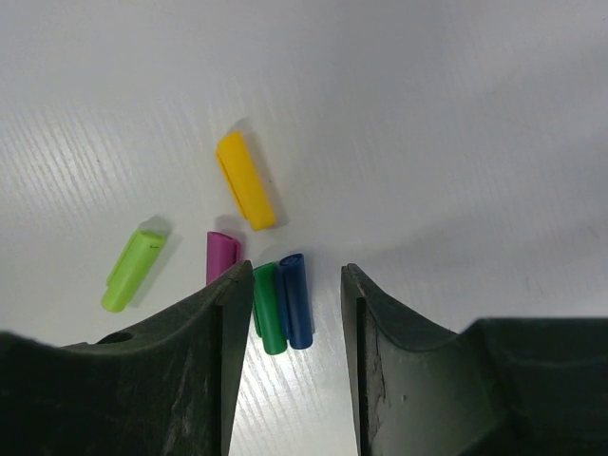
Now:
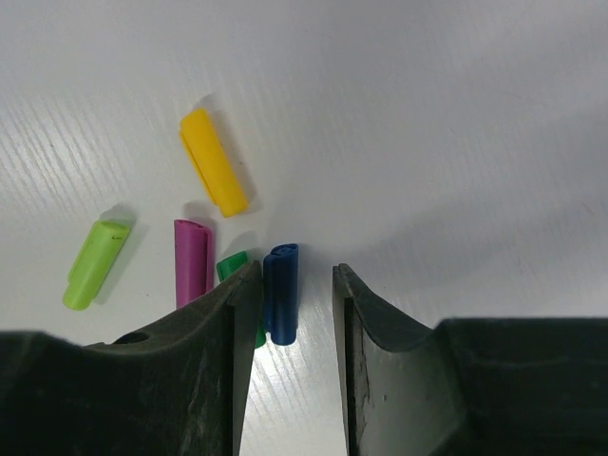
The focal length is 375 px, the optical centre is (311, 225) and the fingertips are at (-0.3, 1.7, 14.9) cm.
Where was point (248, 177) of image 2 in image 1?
[276, 194]
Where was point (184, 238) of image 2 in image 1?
[215, 249]
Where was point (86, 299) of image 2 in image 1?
[122, 303]
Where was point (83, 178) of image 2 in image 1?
[124, 190]
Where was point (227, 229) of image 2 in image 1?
[256, 242]
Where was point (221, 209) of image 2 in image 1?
[251, 223]
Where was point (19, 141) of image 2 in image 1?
[69, 156]
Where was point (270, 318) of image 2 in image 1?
[287, 325]
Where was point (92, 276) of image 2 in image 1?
[129, 281]
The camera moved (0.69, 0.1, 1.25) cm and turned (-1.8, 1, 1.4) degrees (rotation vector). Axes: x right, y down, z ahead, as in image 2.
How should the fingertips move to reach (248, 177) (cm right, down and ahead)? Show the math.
Match in image 1: (276, 194)
Lens distortion: small
Without the rotation = (276, 194) rotated by (1.8, -1, -1.4) degrees = (268, 183)
Disparity in x = 268 - 248 = 20 px
Pixels from centre = 268 - 311 = -43 px
Depth = (focal length * move right - pixels from centre * move ahead) / disparity = (375 * 0.69 - (-43) * 1.25) / 20 = (258.75 - (-53.75)) / 20 = 312.5 / 20 = 15.6 cm
Right of the camera = (x - centre x) * depth / focal length = (248 - 311) * 15.6 / 375 = -2.6 cm
Down from the camera = (y - centre y) * depth / focal length = (177 - 225) * 15.6 / 375 = -2.0 cm
Offset = (right, down, depth) - fingertips = (-2.6, -2.0, 15.6) - (-0.3, 1.7, 14.9) = (-2.3, -3.7, 0.7) cm
Between the fingers? no
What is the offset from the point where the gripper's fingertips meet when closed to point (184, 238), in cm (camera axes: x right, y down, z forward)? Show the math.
Match in image 1: (215, 249)
Lens distortion: small
Without the rotation = (215, 249) rotated by (1.8, -1, -1.4) degrees = (209, 240)
Disparity in x = 209 - 184 = 25 px
Pixels from centre = 209 - 311 = -102 px
Depth = (focal length * move right - pixels from centre * move ahead) / disparity = (375 * 0.69 - (-102) * 1.25) / 25 = (258.75 - (-127.5)) / 25 = 386.25 / 25 = 15.4 cm
Right of the camera = (x - centre x) * depth / focal length = (184 - 311) * 15.4 / 375 = -5.2 cm
Down from the camera = (y - centre y) * depth / focal length = (238 - 225) * 15.4 / 375 = 0.5 cm
Offset = (right, down, depth) - fingertips = (-5.2, 0.5, 15.4) - (-0.3, 1.7, 14.9) = (-4.9, -1.2, 0.5) cm
Between the fingers? maybe
